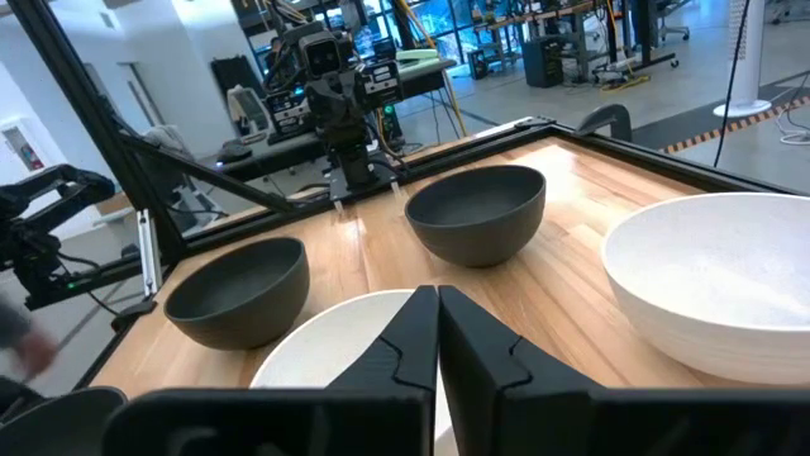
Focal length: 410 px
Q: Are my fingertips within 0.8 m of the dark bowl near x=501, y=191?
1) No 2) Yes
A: 2)
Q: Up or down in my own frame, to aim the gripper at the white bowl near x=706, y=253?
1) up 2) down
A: 2)
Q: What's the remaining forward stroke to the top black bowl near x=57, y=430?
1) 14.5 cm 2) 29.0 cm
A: 1)
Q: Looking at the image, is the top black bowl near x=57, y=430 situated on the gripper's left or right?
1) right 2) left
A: 2)
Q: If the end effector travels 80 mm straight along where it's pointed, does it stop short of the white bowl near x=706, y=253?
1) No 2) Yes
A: 2)
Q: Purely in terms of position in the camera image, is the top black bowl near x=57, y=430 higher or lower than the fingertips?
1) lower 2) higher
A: 1)
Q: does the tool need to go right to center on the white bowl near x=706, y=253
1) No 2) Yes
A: 2)
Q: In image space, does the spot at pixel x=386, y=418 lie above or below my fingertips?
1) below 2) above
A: 1)
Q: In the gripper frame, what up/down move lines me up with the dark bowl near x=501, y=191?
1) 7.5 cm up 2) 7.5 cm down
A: 2)
